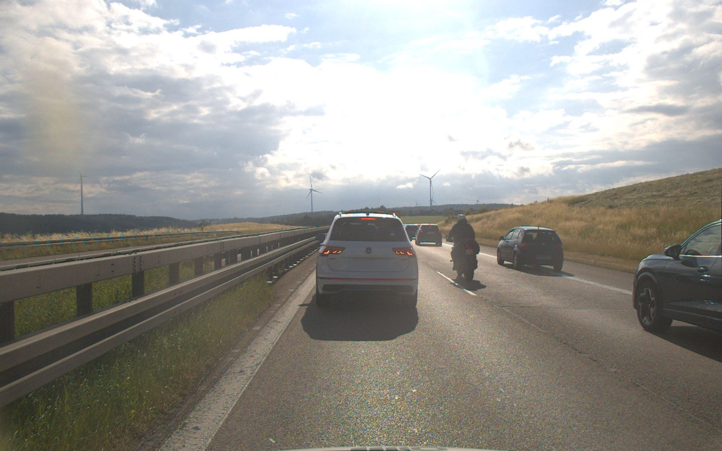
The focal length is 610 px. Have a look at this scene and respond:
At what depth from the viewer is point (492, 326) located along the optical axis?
355 inches

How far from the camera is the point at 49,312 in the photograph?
220 inches

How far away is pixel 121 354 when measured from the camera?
5.47m

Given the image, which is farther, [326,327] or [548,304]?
[548,304]

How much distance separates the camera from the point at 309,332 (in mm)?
8405

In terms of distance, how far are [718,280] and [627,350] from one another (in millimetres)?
1327

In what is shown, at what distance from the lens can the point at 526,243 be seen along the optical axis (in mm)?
20418

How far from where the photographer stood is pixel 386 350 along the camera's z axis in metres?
7.25

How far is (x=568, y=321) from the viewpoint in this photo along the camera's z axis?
9710 millimetres

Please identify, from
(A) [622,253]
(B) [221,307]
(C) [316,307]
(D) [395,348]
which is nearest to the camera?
(D) [395,348]

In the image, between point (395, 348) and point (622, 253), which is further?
point (622, 253)

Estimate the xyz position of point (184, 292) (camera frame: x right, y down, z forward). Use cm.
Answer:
(-215, 80, 713)

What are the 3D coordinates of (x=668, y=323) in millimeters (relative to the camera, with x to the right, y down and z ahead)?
(4220, 1346, 8484)

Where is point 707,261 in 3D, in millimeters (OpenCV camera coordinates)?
(4326, 475, 7722)

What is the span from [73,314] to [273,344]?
253 centimetres

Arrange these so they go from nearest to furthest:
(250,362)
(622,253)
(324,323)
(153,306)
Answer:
(153,306)
(250,362)
(324,323)
(622,253)

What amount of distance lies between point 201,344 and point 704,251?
21.0 feet

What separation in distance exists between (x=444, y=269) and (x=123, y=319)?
15.3 metres

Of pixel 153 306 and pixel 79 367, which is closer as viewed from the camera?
pixel 79 367

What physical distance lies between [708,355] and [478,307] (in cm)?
436

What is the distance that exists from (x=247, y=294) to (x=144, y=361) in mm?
4221

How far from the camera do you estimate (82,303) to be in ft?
19.9

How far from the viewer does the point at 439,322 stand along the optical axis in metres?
9.29
